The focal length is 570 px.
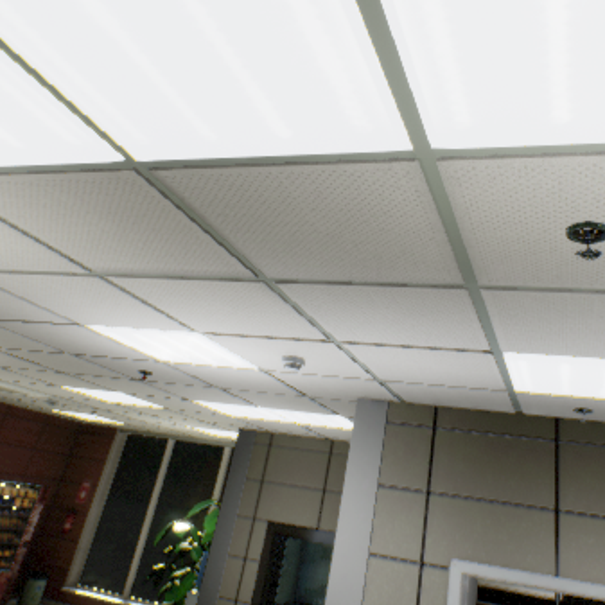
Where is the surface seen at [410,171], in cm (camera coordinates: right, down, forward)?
(33, -40, 166)

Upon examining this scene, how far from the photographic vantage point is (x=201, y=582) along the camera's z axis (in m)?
9.12

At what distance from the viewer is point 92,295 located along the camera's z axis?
3.71 meters

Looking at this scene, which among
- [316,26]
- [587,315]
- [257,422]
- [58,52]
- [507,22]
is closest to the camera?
[507,22]

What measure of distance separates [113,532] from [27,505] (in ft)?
5.95

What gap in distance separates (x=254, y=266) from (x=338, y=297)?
0.45m

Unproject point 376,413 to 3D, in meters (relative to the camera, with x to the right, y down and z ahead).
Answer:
(0.68, 0.94, 5.27)

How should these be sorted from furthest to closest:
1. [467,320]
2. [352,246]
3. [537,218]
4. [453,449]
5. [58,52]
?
1. [453,449]
2. [467,320]
3. [352,246]
4. [537,218]
5. [58,52]

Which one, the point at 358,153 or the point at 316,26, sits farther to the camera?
the point at 358,153

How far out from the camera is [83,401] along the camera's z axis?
9796 millimetres

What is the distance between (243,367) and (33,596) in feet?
32.5

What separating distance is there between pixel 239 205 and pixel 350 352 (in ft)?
6.67

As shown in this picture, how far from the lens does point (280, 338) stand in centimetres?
390

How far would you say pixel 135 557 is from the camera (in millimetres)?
12873

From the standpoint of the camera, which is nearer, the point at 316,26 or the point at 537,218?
the point at 316,26

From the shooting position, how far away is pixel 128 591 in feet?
41.6

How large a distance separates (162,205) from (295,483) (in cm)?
744

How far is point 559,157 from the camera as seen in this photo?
56.2 inches

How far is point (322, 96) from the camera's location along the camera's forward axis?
141 centimetres

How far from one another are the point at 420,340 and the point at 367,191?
1671 mm

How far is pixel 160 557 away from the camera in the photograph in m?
12.7

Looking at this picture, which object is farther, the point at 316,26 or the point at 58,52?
the point at 58,52

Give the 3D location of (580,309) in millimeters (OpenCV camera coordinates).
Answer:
(1227, 29, 2417)
